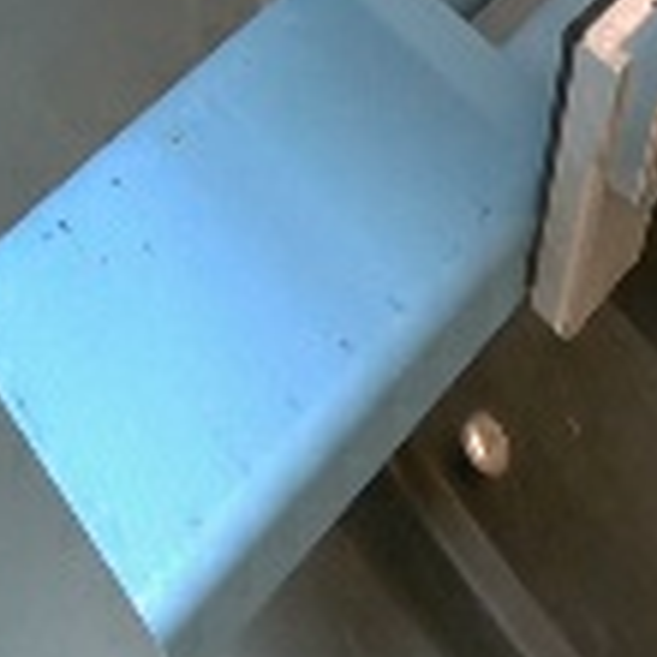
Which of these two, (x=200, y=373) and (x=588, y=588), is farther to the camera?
(x=588, y=588)

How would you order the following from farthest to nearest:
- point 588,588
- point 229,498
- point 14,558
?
1. point 14,558
2. point 588,588
3. point 229,498

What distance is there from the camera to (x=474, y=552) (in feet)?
0.52

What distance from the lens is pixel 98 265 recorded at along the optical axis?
0.13 metres

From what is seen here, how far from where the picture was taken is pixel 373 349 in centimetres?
12.4

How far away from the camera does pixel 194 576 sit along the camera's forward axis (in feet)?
0.37

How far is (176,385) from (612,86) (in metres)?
0.06

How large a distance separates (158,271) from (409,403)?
37mm

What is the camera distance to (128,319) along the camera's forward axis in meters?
0.13

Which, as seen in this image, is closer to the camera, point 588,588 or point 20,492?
point 588,588

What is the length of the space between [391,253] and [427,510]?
4.5 centimetres

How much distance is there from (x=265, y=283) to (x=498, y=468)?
10.0 cm

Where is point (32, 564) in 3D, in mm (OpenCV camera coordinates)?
(-70, 42, 226)

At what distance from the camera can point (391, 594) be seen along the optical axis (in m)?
0.21

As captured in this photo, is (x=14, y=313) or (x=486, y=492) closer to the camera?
(x=14, y=313)

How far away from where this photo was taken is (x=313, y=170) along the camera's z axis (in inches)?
5.35

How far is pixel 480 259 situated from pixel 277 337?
0.097 feet

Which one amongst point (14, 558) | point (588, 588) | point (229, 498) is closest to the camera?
point (229, 498)

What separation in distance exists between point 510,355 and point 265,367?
0.381ft

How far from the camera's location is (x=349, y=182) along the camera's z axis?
0.13m

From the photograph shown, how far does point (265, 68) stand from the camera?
0.14 metres

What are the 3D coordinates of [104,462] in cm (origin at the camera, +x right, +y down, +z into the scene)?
(-2.8, 1.3, 11.9)

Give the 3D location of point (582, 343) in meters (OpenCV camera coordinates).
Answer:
(0.062, 0.003, 0.226)
